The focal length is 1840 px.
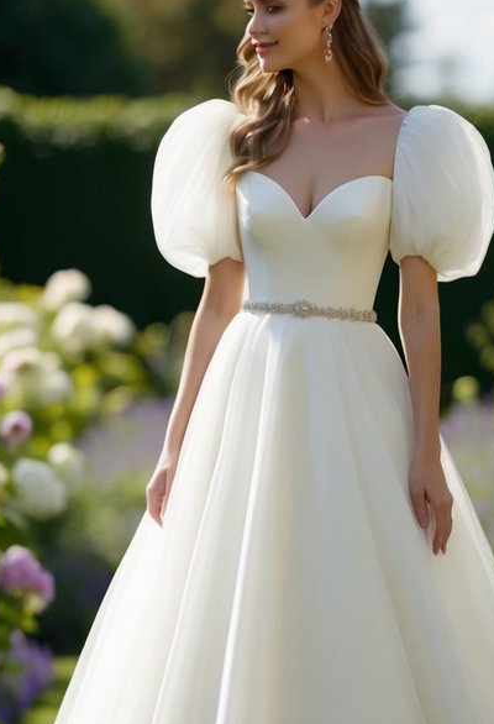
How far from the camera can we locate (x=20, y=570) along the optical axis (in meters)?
5.91

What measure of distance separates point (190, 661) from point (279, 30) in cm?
135

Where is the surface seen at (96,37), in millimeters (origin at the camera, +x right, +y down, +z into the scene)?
(-2200, -4758, 27172)

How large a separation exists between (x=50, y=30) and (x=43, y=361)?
1876cm

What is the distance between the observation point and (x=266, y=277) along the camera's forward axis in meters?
3.93

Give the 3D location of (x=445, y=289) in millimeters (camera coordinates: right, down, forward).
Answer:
(1403, -511, 12998)

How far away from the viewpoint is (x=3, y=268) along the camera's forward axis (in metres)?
13.6

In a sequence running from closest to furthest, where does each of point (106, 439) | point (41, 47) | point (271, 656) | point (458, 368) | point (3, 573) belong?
point (271, 656) → point (3, 573) → point (106, 439) → point (458, 368) → point (41, 47)

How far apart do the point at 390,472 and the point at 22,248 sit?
399 inches

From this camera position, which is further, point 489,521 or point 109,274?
point 109,274

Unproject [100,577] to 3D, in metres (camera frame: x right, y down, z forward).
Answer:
(-0.69, 1.01, 8.64)

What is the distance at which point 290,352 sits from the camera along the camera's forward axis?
382 cm

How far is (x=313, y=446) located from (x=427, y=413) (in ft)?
0.83

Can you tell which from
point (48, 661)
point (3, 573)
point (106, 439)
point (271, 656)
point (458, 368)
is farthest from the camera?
point (458, 368)

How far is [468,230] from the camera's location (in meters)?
3.87

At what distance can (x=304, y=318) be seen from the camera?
3.88m

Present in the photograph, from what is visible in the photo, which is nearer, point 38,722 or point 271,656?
point 271,656

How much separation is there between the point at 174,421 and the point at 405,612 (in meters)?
0.71

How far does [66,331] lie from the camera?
9661 millimetres

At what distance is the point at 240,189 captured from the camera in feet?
13.0

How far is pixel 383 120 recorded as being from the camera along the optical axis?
13.0 ft

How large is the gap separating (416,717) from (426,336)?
2.60ft

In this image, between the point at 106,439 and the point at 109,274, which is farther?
the point at 109,274
